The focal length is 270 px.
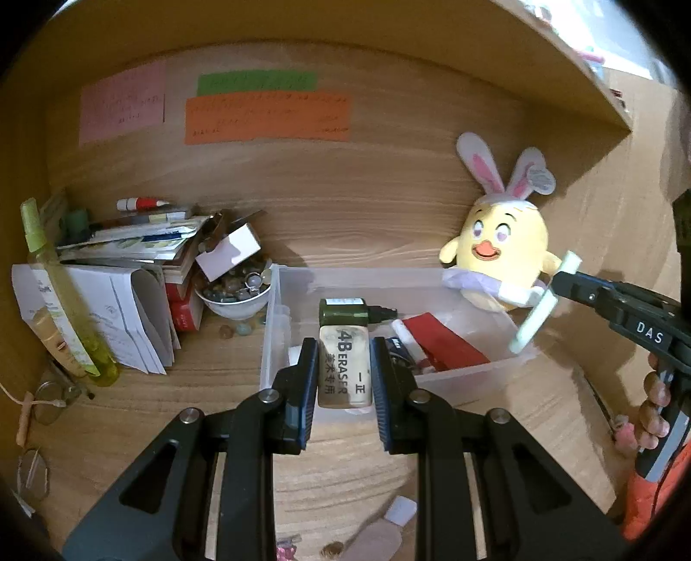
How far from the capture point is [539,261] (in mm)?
303

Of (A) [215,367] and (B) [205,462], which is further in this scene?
(A) [215,367]

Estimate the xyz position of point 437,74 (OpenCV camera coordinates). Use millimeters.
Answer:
(130, -289, 275)

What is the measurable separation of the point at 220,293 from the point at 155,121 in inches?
9.37

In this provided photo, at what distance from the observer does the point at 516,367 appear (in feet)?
0.716

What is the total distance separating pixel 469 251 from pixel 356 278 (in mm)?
183

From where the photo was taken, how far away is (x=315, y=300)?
32.9cm

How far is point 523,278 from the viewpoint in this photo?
1.014 ft

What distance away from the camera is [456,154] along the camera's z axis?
355 mm

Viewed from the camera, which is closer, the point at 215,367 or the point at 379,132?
the point at 215,367

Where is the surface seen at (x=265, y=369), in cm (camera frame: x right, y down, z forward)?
(-5.8, 6.5, 17.8)

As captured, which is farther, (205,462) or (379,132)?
(379,132)

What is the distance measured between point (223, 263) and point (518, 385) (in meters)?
0.387

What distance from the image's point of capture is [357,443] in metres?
0.209

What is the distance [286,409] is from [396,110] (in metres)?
0.361

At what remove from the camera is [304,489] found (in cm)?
16.6

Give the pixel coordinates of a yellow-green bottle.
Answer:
(56, 293)

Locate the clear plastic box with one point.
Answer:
(272, 336)

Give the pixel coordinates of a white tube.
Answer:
(380, 535)

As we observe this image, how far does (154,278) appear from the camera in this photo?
21.3cm

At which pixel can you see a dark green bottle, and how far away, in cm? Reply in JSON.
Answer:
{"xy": [345, 311], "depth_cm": 29.6}
